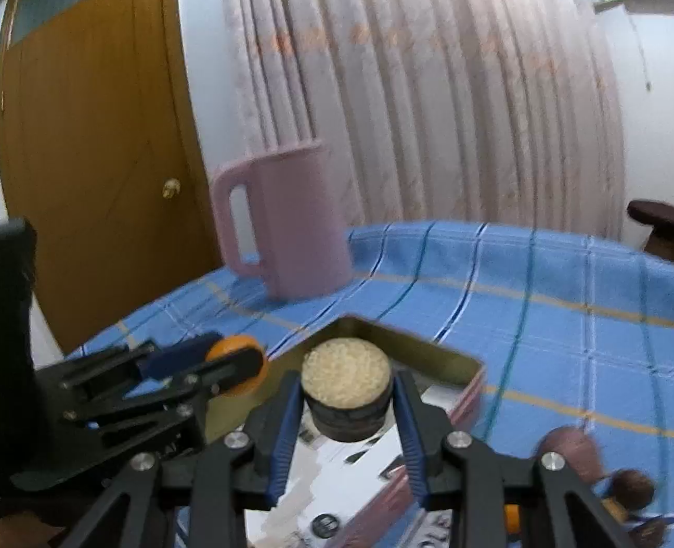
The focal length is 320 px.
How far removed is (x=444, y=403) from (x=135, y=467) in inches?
8.66

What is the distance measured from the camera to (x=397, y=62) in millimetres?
990

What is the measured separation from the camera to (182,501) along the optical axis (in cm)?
5.9

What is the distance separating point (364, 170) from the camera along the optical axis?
3.614ft

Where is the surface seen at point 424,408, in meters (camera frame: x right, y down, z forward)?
(0.027, 0.041, 0.090)

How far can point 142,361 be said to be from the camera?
15.1 cm

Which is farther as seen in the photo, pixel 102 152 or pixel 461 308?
pixel 102 152

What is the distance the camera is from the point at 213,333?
0.188 m

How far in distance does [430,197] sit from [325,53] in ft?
2.327

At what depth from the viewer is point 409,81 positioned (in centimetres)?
105.7

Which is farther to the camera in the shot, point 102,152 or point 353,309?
point 102,152

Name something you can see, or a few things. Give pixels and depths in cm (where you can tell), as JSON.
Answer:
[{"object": "dark stool", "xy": [667, 225]}, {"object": "orange", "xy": [232, 347]}, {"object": "tin", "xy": [406, 347], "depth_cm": 25.8}]

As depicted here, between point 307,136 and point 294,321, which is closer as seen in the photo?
point 294,321

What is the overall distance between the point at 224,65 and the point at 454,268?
0.958m

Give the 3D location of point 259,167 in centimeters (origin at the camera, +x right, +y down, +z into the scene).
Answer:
(-10.1, -13.9, 39.1)

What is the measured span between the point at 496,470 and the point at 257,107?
1.035 metres

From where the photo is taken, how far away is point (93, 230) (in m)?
0.826

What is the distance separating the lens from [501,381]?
23.1 centimetres
